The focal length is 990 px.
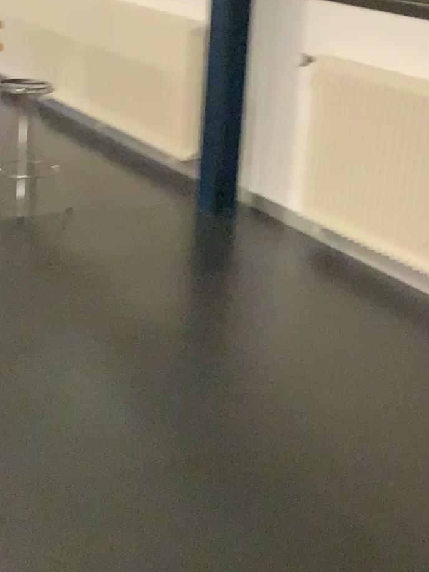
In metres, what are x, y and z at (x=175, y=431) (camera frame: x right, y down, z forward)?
(-0.11, 0.42, 2.88)

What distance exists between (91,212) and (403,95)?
5.31 ft

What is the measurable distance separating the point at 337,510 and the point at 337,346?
1035 mm

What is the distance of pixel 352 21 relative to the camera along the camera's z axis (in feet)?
14.6

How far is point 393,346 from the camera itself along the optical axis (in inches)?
140

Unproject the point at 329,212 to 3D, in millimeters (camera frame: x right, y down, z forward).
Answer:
(531, -343, 4596)

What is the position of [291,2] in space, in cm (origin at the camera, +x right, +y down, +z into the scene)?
(37, -136, 477)

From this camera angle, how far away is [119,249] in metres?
4.33

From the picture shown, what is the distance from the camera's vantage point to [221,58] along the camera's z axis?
15.5 ft

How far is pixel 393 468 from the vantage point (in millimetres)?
2774

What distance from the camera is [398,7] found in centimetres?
418

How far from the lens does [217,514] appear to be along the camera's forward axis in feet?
8.22

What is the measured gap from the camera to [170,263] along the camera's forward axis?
4.22 m

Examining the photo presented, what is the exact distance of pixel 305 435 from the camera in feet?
9.55
